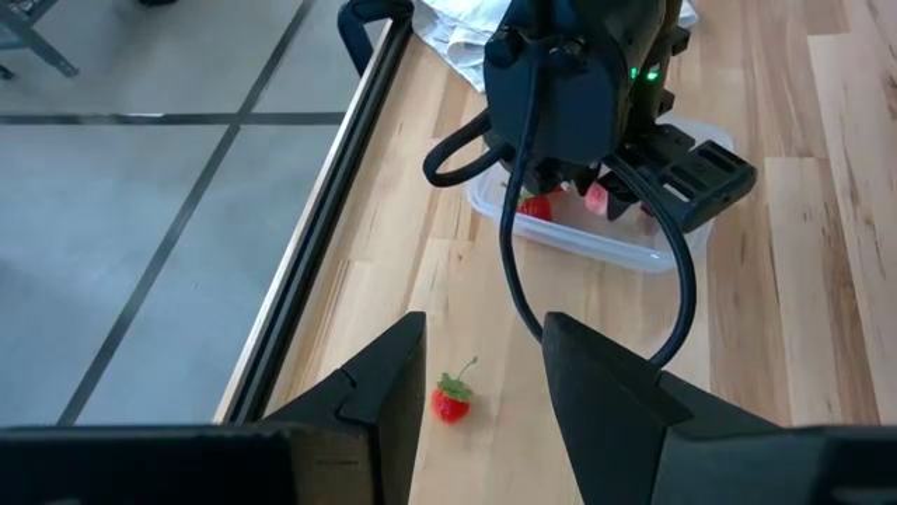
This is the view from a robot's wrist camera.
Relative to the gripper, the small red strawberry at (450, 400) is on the left.
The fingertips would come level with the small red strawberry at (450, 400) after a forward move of 16.6 cm.
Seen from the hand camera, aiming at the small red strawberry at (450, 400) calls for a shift down.
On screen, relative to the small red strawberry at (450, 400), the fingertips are higher.
